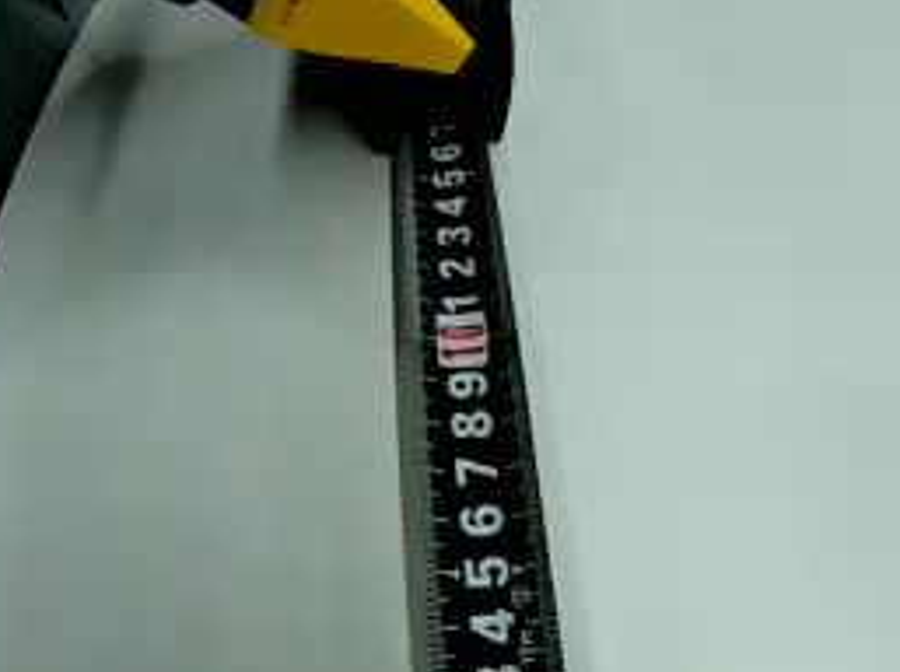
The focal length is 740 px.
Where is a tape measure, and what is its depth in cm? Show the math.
Position in the image: (485, 610)
Opposite edges: (408, 504), (537, 490)
Span in the image = sqrt((537 - 408)**2 + (504 - 490)**2) = 130 px
True span ~ 2.3 cm
Distance from the camera = focal length * true span / span in the image = 740 * 2.3 / 130 = 13.1 cm
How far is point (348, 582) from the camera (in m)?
0.14
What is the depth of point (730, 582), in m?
0.14
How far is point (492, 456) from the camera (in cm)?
13.2
